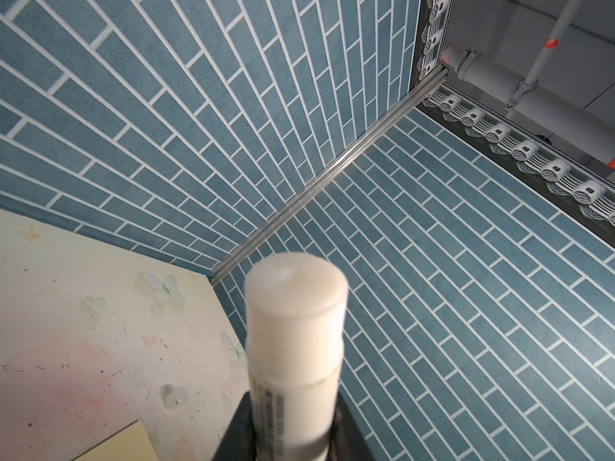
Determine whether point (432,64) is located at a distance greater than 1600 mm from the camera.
No.
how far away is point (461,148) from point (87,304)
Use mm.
928 mm.
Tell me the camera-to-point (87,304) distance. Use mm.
374 mm.
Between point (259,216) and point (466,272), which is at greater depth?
Point (259,216).
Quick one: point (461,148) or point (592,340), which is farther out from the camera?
Point (461,148).
